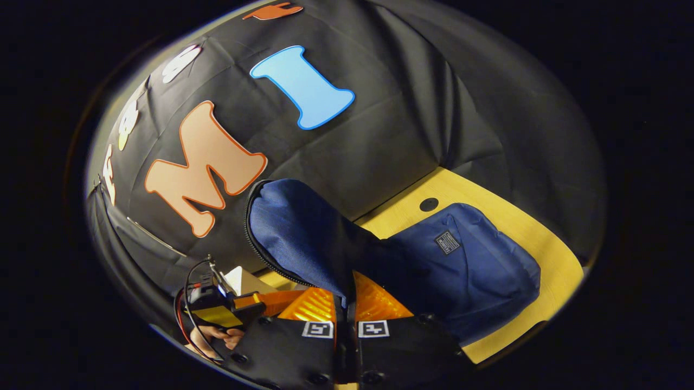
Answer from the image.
Prompt: Can you tell me which is farther away, the spot at (312, 169) or the spot at (366, 213)?
Response: spot at (366, 213)

Prompt: From the camera, how far is the spot at (371, 88), in millimeters? Digits only.
Response: 333

Prompt: In this image, which is closer: the spot at (429, 165) or the spot at (326, 132)?
Response: spot at (326, 132)

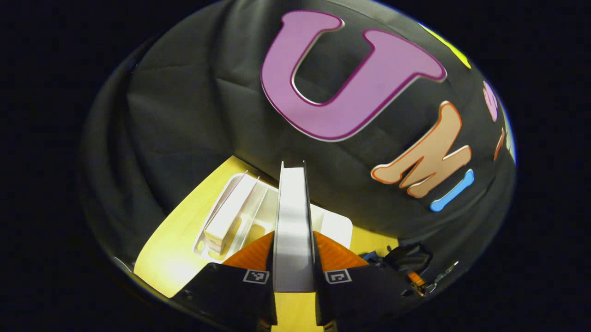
Prompt: Can you tell me which is farther away, the spot at (346, 175) or the spot at (298, 70)?
Response: spot at (346, 175)

Prompt: From the camera, how far is the spot at (260, 122), in millimeters? Digits only.
Response: 363

Prompt: In this image, which is closer: the spot at (384, 200) or the spot at (312, 152)?
Response: spot at (312, 152)

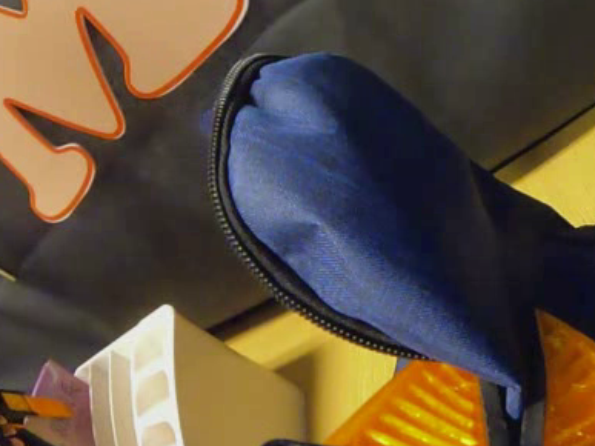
Prompt: Can you tell me which is farther away, the spot at (171, 123) or the spot at (229, 280)?
Response: spot at (229, 280)

Prompt: From the camera, how far is the spot at (277, 340), in millimeters? Digits only.
Response: 666

Prompt: In this image, which is closer: the spot at (200, 17) or the spot at (346, 394)?
Response: spot at (200, 17)

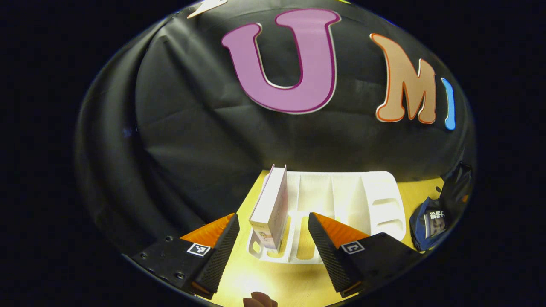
Prompt: Can you tell me which is farther away, the spot at (350, 83) or the spot at (196, 152)?
Response: spot at (196, 152)

Prompt: From the camera, how far is the spot at (379, 170), in millimeters? Digits only.
Response: 363

Prompt: In this image, which is closer: the spot at (259, 91) or the spot at (282, 119)?
Response: spot at (259, 91)

